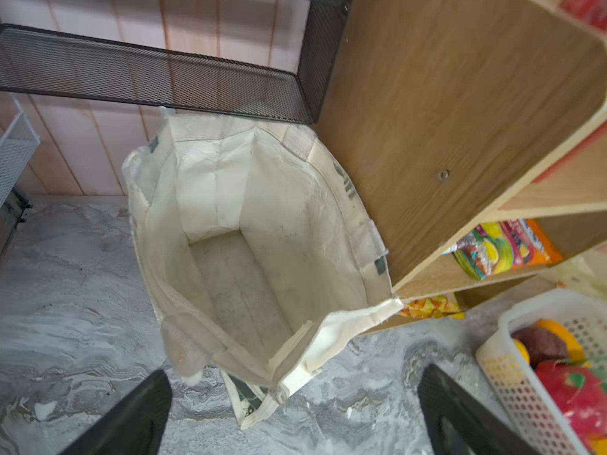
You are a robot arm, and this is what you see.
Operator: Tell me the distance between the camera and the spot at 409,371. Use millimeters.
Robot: About 423 millimetres
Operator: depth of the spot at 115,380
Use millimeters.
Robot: About 318 millimetres
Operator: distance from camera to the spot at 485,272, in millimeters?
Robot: About 328 millimetres
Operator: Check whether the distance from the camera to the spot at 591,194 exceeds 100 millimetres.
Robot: Yes
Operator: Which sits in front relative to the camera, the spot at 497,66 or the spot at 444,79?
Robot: The spot at 497,66
